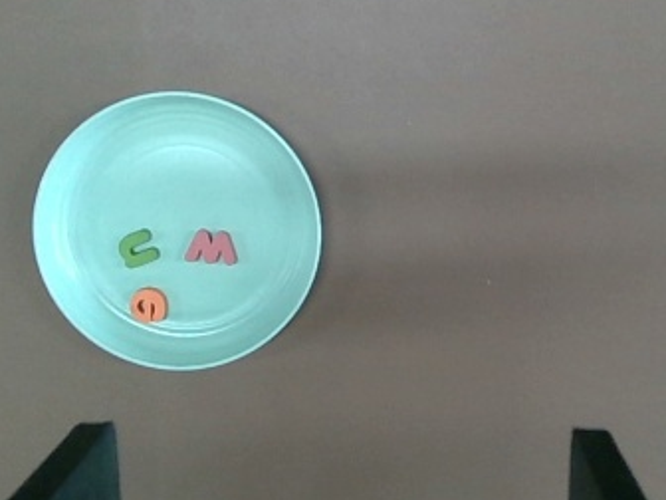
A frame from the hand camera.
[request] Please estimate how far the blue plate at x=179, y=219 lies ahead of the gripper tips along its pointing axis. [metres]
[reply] Around 0.390 m forward.
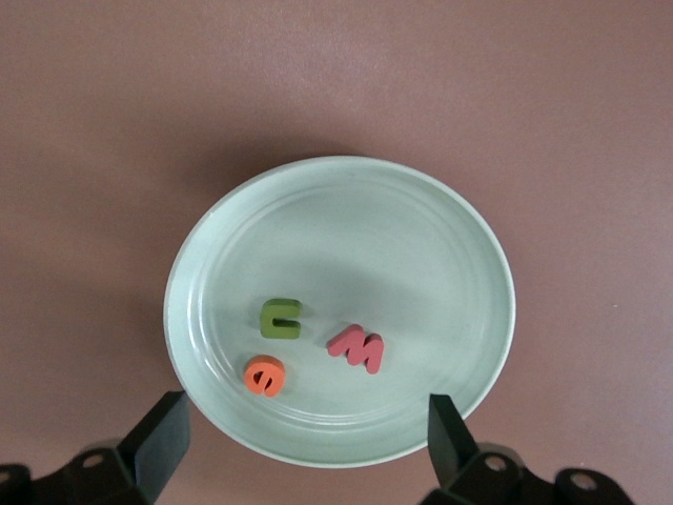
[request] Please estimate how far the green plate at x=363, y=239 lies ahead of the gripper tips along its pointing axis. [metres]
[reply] Around 0.081 m forward.
